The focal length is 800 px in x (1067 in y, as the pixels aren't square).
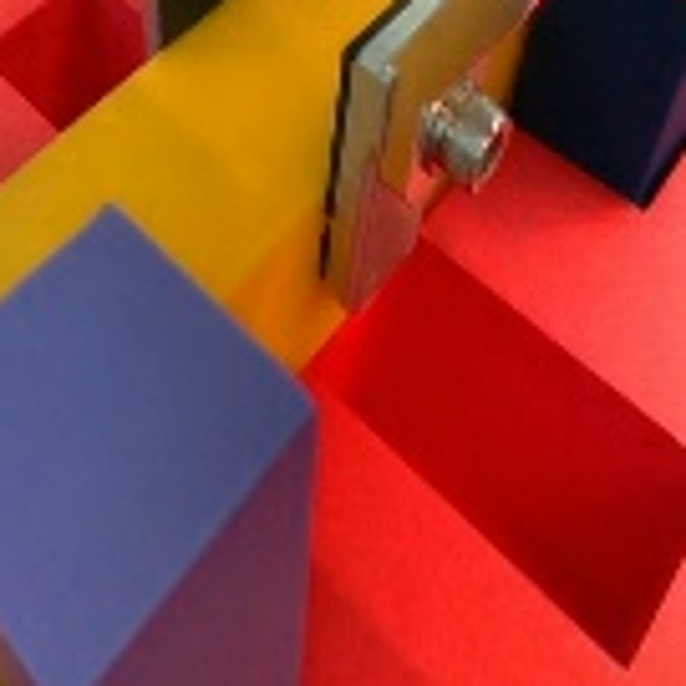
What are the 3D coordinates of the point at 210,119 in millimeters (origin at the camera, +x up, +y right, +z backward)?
(28, -22, -129)

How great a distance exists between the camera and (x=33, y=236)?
113 mm

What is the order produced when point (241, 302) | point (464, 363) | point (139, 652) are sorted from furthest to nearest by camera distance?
point (464, 363) > point (241, 302) > point (139, 652)

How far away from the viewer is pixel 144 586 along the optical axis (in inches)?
2.40

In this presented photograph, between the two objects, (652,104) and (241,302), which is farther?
(652,104)

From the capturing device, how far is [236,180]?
0.123 m

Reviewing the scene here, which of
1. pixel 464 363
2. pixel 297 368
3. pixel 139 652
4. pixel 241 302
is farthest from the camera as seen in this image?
pixel 464 363

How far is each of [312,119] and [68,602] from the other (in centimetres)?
8.4

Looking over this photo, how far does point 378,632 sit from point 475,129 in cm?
5.6

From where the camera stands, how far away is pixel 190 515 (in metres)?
0.064

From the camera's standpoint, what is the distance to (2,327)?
0.235 ft

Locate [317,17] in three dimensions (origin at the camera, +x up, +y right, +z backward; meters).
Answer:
(0.044, -0.005, -0.144)

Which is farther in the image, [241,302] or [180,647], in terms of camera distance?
[241,302]

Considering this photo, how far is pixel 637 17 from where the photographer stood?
0.490 ft

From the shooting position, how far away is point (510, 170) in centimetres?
17.2

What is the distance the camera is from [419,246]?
162 millimetres

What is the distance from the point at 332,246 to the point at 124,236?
2.12 inches

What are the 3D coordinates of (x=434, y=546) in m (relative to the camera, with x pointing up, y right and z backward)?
(-0.024, 0.014, -0.129)

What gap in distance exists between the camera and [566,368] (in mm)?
152

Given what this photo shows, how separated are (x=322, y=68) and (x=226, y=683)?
0.083 m

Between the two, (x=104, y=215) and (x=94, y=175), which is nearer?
(x=104, y=215)

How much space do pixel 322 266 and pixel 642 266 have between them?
2.59 inches

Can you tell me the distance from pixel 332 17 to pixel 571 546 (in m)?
0.093
